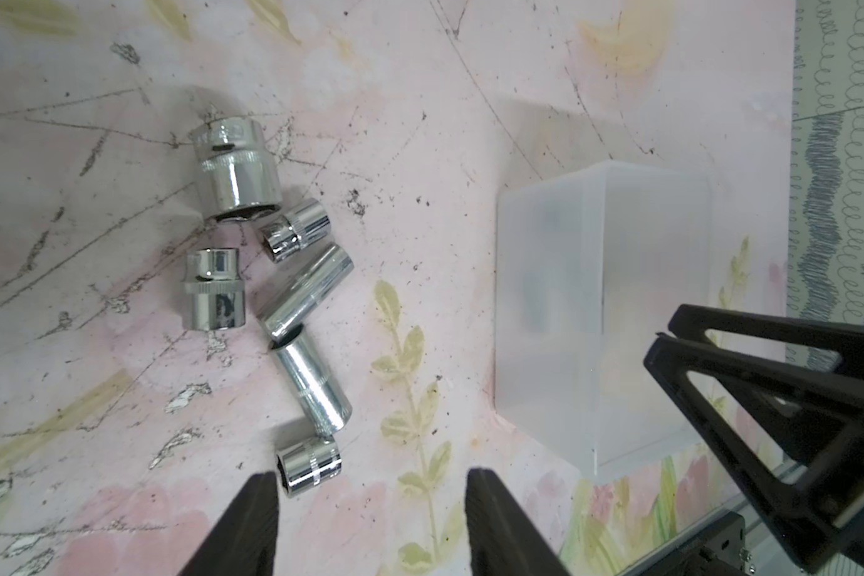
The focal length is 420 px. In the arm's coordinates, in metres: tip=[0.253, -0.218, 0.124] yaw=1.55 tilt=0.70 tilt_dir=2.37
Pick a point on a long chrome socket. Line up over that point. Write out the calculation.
Long chrome socket: at (323, 273)
Going straight down, the gripper lands at: (250, 383)
Error right in the image ≈ 0.028 m
Error up in the image ≈ 0.047 m
Image right, in the arm's axes = (cos(yaw), sin(yaw)) = (cos(1.55), sin(1.55)) = (0.021, 1.000)
Image up, in the arm's axes = (-sin(yaw), cos(yaw)) = (-1.000, 0.021)
Move = error right × image right + error up × image up = 0.028 × (0.021, 1.000) + 0.047 × (-1.000, 0.021) = (-0.046, 0.029) m
New position = tip + move = (0.253, -0.218) + (-0.046, 0.029) = (0.207, -0.189) m
Length of the move = √((-0.046)² + 0.029²) = 0.054 m
Already lined up (within 0.02 m)? 0.054 ≥ 0.02, so no
